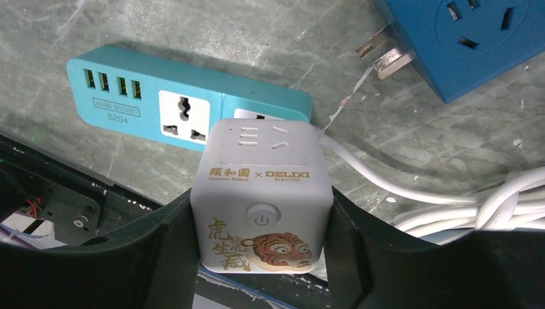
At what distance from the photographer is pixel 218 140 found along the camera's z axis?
0.13 meters

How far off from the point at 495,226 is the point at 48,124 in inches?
13.79

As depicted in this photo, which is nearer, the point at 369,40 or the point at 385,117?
the point at 369,40

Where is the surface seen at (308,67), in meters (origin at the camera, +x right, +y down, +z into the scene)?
(0.020, -0.056, 0.184)

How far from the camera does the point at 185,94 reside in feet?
0.57

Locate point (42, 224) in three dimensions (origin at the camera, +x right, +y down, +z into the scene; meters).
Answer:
(-0.280, 0.084, 0.328)

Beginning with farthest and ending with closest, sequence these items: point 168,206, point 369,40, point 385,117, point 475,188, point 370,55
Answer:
point 475,188 > point 385,117 > point 370,55 > point 369,40 > point 168,206

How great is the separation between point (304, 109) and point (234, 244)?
96mm

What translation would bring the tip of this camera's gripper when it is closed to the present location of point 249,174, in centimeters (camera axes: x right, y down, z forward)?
(-0.5, -1.0, -4.0)

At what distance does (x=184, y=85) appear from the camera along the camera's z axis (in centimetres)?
17.1

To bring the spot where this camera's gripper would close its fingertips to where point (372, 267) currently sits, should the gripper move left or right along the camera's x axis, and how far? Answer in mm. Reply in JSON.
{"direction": "right", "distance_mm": 28}

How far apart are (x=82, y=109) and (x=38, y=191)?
6.18 inches

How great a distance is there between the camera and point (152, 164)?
9.94 inches

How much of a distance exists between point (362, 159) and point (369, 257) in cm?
15.9

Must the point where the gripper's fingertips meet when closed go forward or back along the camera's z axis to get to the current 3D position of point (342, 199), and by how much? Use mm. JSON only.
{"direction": "back", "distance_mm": 36}

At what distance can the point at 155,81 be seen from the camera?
0.17 metres

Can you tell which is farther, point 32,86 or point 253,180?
point 32,86

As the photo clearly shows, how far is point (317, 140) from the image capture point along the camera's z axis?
13.6 centimetres

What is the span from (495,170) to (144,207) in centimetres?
31.4

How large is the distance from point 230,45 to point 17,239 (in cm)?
38.0

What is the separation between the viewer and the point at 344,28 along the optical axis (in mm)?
167

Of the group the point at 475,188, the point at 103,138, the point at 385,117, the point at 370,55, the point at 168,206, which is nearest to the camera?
the point at 168,206

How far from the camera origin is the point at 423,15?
0.11m

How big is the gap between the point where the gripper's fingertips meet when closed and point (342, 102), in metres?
0.09

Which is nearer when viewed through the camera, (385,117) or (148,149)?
(385,117)

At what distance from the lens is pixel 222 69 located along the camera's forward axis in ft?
0.63

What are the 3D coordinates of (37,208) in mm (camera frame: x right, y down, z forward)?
(-256, 59, 294)
